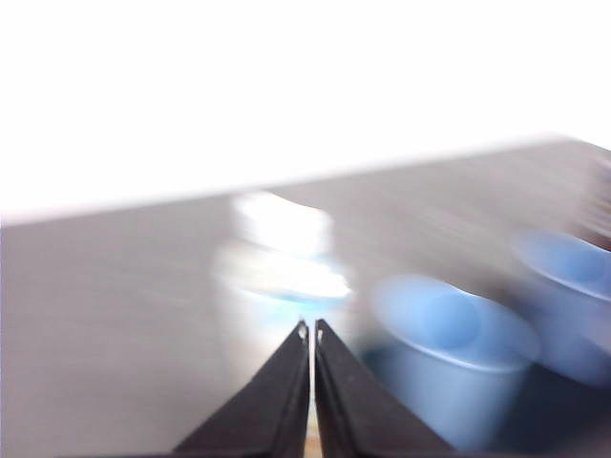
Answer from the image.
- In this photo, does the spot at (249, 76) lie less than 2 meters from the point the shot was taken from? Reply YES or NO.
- YES
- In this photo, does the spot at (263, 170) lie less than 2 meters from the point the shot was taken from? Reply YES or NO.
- YES
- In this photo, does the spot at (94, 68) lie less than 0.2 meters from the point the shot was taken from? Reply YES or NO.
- NO
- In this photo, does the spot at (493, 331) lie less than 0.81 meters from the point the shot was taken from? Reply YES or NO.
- YES
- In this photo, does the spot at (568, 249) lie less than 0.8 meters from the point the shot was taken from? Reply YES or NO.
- YES
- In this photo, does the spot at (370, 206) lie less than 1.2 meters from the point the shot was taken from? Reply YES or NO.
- YES
